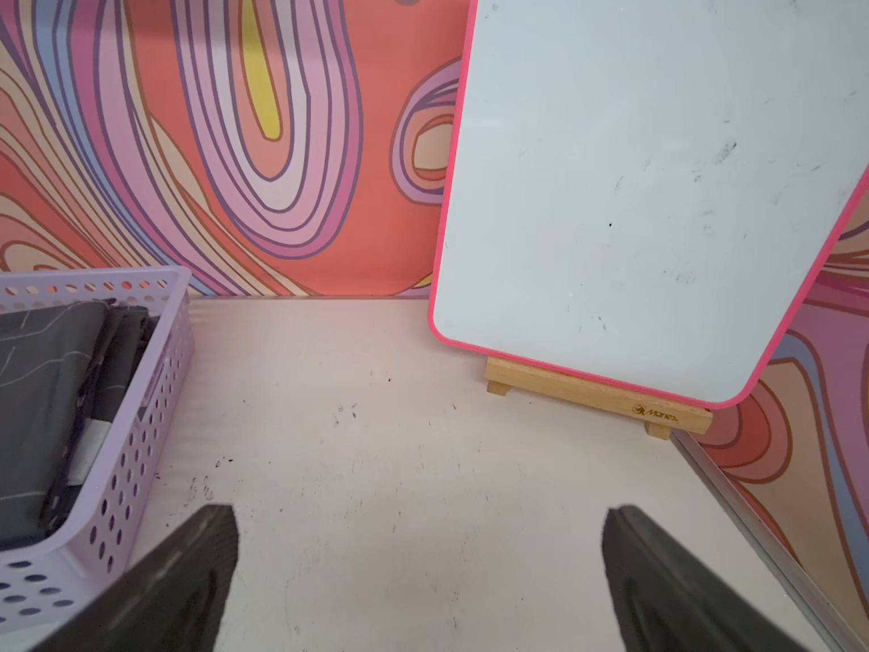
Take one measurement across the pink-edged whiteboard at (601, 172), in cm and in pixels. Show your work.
Real span ≈ 29.0 cm
Edges: (451, 151), (855, 208)
Span in pixels = sqrt((855 - 451)^2 + (208 - 151)^2) = 408 px
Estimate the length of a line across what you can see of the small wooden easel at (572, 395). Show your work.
Real span ≈ 20.5 cm
Edges: (484, 374), (706, 429)
Span in pixels = sqrt((706 - 484)^2 + (429 - 374)^2) = 229 px
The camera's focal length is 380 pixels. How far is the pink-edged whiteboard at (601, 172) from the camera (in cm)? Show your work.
Depth = focal length * real span / span in pixels = 380 * 29.0 / 408 = 27.0 cm
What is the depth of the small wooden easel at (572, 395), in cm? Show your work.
Depth = focal length * real span / span in pixels = 380 * 20.5 / 229 = 34.0 cm
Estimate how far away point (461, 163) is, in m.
0.31
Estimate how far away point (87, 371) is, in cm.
28.5
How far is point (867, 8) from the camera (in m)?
0.23
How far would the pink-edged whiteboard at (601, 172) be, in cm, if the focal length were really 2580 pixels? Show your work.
Depth = focal length * real span / span in pixels = 2580 * 29.0 / 408 = 183.4 cm
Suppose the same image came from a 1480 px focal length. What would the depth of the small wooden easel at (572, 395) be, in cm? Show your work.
Depth = focal length * real span / span in pixels = 1480 * 20.5 / 229 = 132.5 cm
